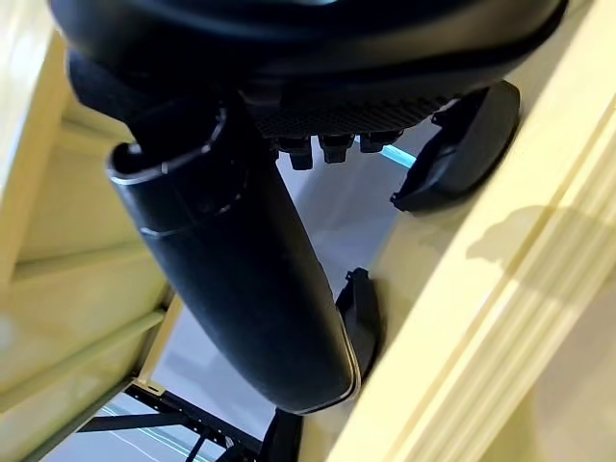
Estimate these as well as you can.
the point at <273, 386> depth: 0.081 m
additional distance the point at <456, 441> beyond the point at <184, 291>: 0.069 m
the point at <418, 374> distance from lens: 0.153 m
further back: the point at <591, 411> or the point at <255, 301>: The point at <591, 411>
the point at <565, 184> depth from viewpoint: 0.121 m
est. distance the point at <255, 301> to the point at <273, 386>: 0.032 m
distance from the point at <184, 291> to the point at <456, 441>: 0.143 m
